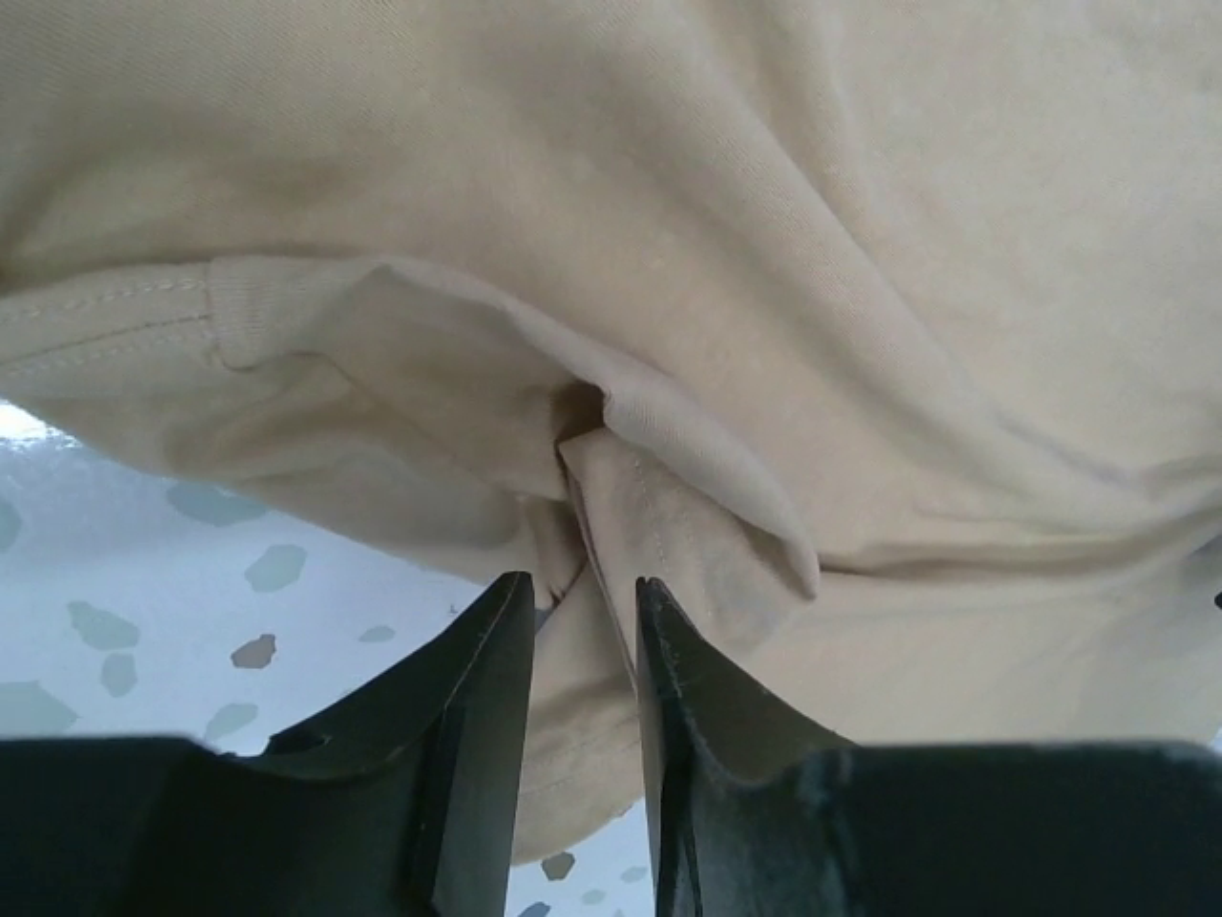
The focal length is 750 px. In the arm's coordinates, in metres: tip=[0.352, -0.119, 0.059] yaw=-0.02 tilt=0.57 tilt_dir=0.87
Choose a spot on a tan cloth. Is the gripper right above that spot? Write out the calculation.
Tan cloth: at (701, 295)
Spot straight below the gripper: (523, 500)
Error right in the picture ≈ 0.049 m
Error up in the picture ≈ 0.047 m
Picture right, in the arm's axes = (cos(yaw), sin(yaw)) = (cos(-0.02), sin(-0.02)) = (1.000, -0.020)
Picture up, in the arm's axes = (-sin(yaw), cos(yaw)) = (0.020, 1.000)
Move = error right · picture right + error up · picture up = 0.049 · (1.000, -0.020) + 0.047 · (0.020, 1.000) = (0.050, 0.046) m
New position = tip + move = (0.352, -0.119) + (0.050, 0.046) = (0.402, -0.073) m
Distance to move = √(0.050² + 0.046²) = 0.068 m
Lined up (within 0.02 m)? 0.068 ≥ 0.02, so no
